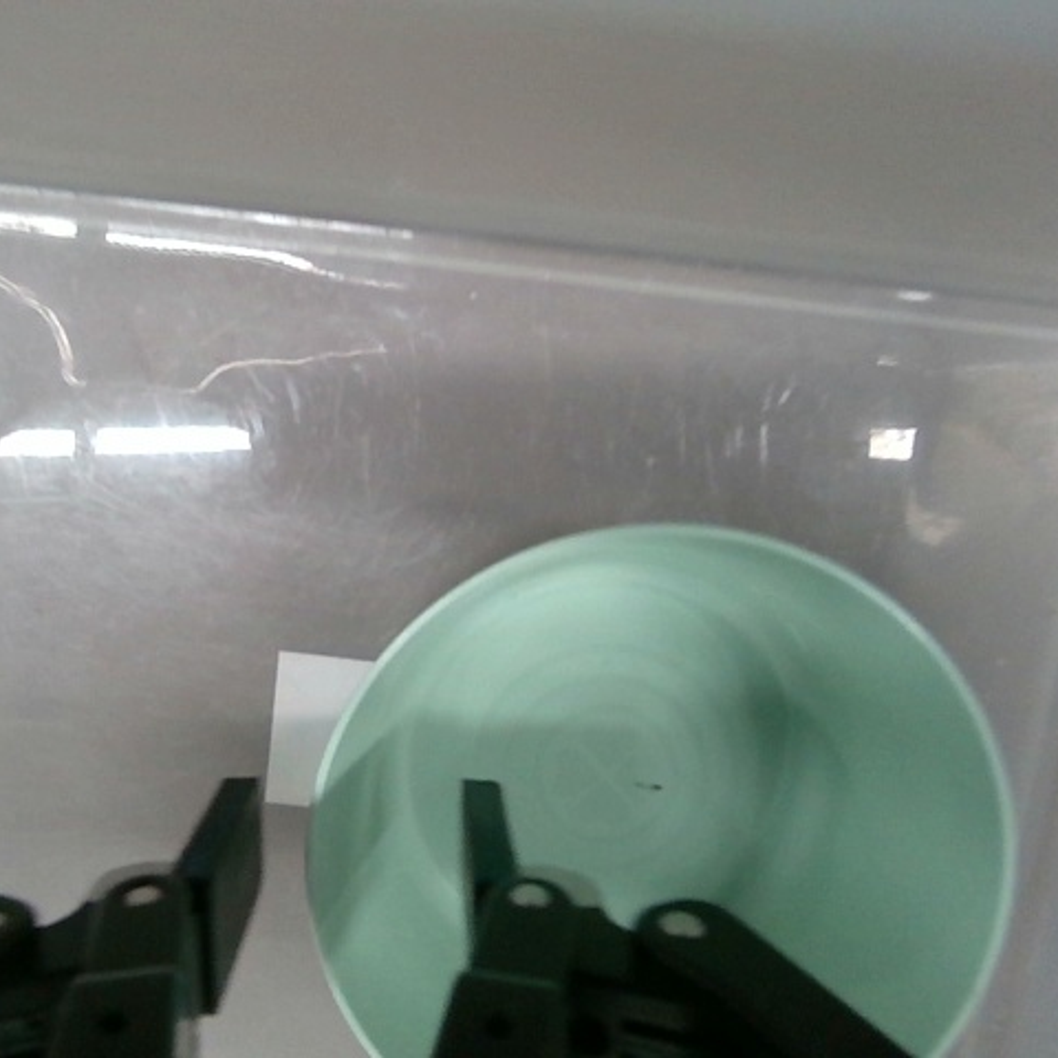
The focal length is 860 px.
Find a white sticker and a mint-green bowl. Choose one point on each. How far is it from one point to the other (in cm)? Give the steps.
White sticker: at (318, 684), depth ≈ 19.2 cm
Mint-green bowl: at (708, 717), depth ≈ 18.9 cm
Offset across the image ≈ 8.7 cm
Depth offset = 19.2 - 18.9 = 0.3 cm
Distance = sqrt(offset across the image^2 + depth offset^2) = sqrt(8.7^2 + 0.3^2) = 8.7 cm
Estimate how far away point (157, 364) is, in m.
0.183
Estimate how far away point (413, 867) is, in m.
0.188
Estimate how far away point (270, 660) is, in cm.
19.1
